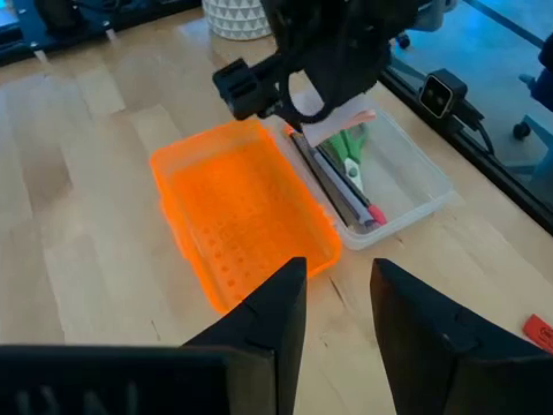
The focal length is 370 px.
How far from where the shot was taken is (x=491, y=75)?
1737 millimetres

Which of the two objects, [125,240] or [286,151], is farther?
[286,151]

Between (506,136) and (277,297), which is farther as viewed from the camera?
(506,136)

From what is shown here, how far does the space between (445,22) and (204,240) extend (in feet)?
7.17

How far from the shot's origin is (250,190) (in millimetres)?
430

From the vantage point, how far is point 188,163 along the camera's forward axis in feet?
1.50

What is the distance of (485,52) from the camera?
184.4 cm

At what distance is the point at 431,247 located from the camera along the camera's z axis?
0.38 metres

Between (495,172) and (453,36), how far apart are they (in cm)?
187.7

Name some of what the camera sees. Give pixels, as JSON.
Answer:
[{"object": "clear box", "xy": [407, 190]}]

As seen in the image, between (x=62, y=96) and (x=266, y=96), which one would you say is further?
(x=62, y=96)

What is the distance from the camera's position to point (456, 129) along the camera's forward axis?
18.24 inches

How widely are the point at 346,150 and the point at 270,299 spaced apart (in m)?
0.39

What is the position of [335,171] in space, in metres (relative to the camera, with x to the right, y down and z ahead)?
(0.069, -0.042, 0.426)

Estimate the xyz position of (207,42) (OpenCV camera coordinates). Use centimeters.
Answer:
(-10.8, -26.4, 60.6)

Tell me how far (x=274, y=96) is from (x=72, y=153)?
0.30 m

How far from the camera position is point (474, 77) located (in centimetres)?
173.2

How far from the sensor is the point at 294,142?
1.519 ft
